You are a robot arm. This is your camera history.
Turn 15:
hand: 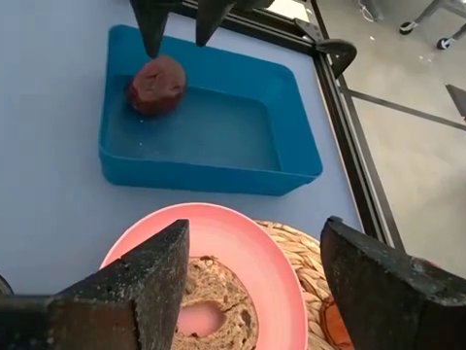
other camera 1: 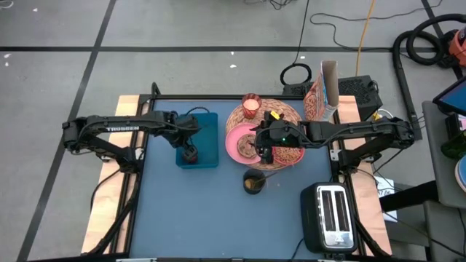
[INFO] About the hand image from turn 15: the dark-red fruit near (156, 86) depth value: 1 ft.
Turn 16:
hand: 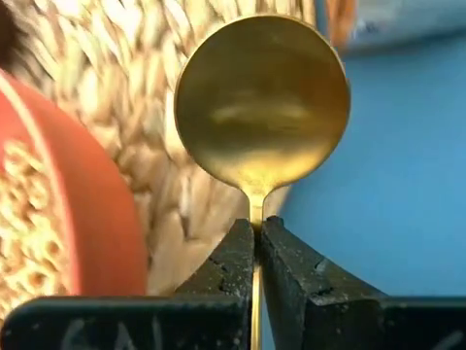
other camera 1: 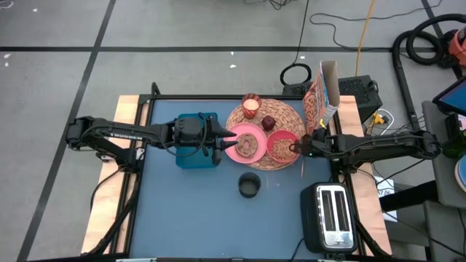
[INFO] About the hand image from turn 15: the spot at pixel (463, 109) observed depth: 9 ft.
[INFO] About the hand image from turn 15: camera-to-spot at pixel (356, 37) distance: 9 ft.
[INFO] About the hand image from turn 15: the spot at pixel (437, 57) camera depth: 10 ft.
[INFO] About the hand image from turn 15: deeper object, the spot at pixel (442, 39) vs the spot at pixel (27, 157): The spot at pixel (442, 39).
